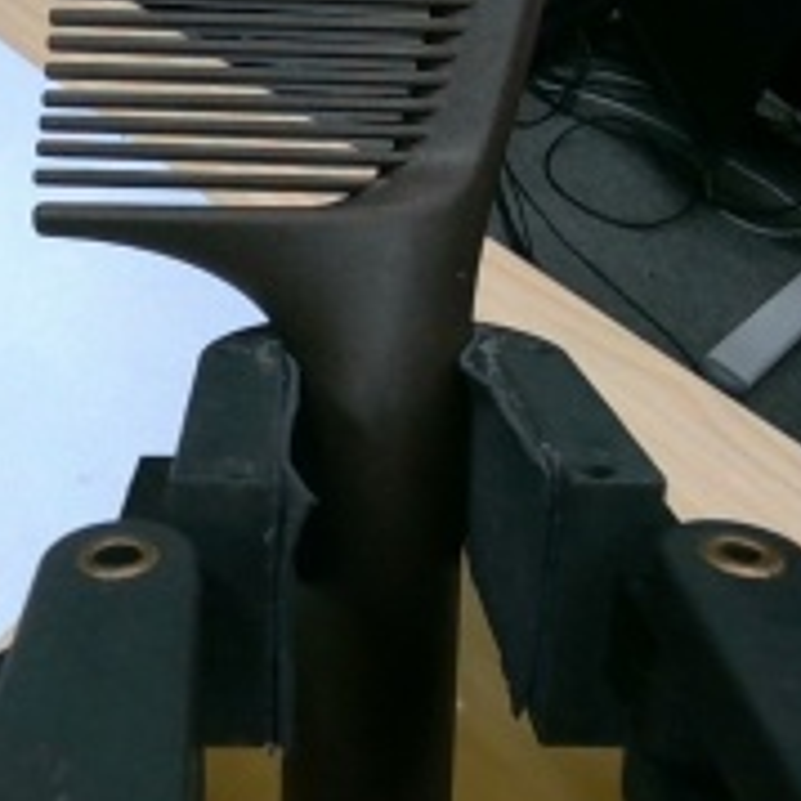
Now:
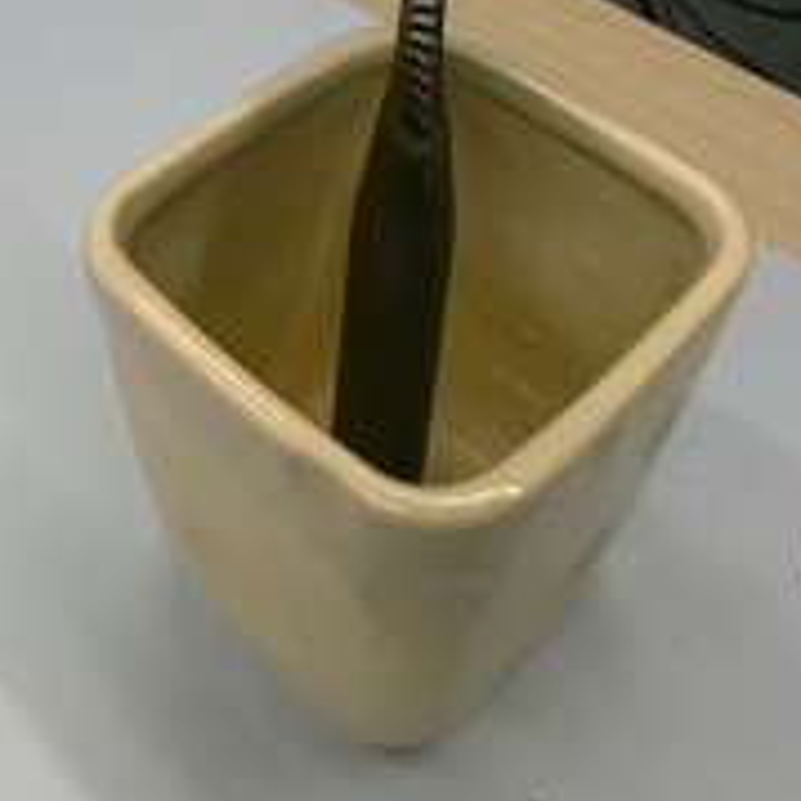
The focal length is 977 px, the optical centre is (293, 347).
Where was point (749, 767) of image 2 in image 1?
out of view
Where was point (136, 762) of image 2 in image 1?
out of view
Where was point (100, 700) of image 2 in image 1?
out of view
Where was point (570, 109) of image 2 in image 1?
hidden
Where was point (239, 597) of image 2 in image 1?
out of view
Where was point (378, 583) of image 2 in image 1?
out of view
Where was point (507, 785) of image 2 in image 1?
out of view
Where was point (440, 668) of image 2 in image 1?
out of view
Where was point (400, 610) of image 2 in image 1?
out of view
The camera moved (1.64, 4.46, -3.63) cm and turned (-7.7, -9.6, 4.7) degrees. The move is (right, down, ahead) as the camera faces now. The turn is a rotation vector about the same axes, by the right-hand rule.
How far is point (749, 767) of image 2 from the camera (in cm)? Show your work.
Same point in image 1: out of view, so can't triangulate
Estimated depth ≈ 19.9 cm
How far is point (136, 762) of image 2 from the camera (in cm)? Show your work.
Same point in image 1: out of view, so can't triangulate
Estimated depth ≈ 20.4 cm
